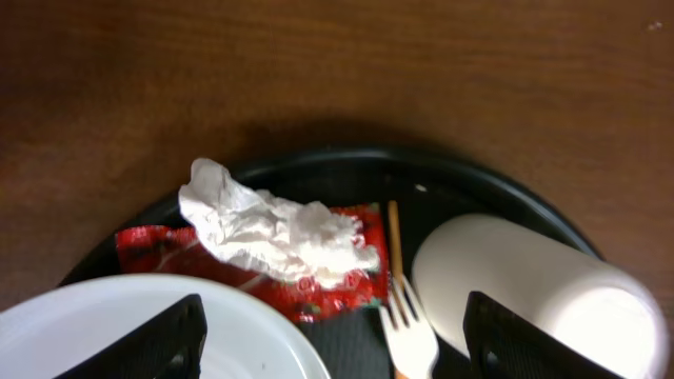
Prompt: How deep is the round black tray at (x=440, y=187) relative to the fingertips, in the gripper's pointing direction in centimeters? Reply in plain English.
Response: 10.4 cm.

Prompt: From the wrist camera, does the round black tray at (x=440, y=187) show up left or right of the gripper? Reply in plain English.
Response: The answer is right.

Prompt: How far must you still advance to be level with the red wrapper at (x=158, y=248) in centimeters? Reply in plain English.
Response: 6.1 cm more.

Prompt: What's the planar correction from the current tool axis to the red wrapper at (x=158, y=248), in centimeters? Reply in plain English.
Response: The sideways and vertical offset from the gripper's axis to the red wrapper at (x=158, y=248) is 8.4 cm left and 2.4 cm down.

